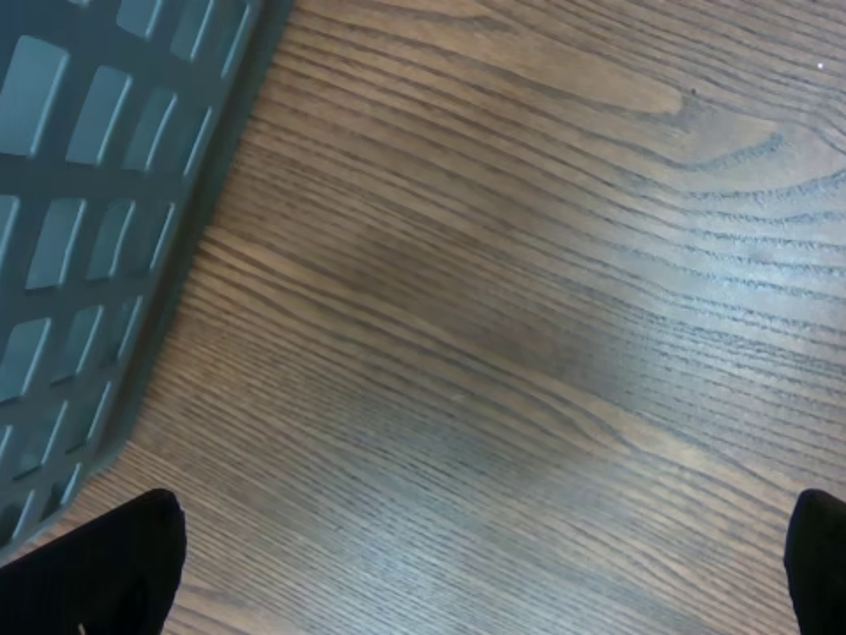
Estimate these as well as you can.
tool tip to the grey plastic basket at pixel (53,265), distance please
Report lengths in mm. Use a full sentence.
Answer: The gap from the gripper tips to the grey plastic basket at pixel (53,265) is around 143 millimetres.
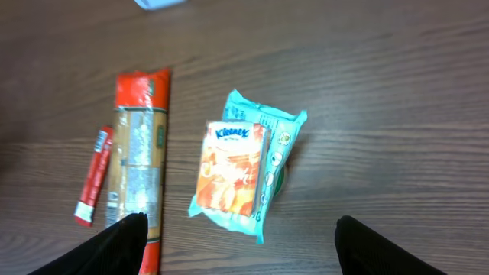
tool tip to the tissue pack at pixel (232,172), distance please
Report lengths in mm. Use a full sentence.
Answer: The gap from the gripper tips to the tissue pack at pixel (232,172) is around 108 millimetres.
